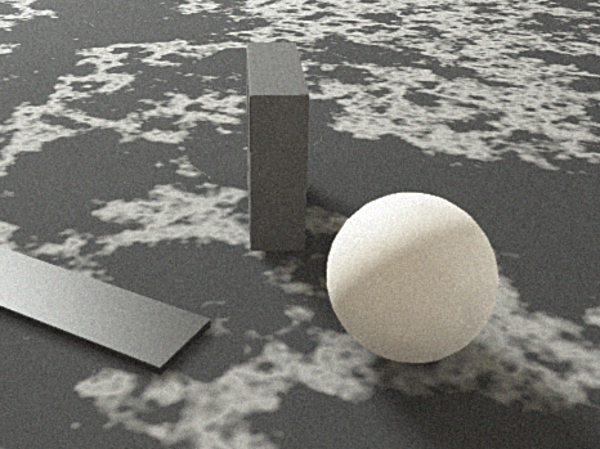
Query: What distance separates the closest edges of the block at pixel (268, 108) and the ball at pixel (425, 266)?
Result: Approx. 1.7 in
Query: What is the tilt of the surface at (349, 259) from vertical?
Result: Approx. 27°
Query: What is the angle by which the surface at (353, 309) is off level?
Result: Approx. 89°
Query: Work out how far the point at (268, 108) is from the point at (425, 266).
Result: Approx. 3.8 in
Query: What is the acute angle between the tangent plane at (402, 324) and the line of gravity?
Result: Approx. 0°
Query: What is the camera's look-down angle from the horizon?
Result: Approx. 29°
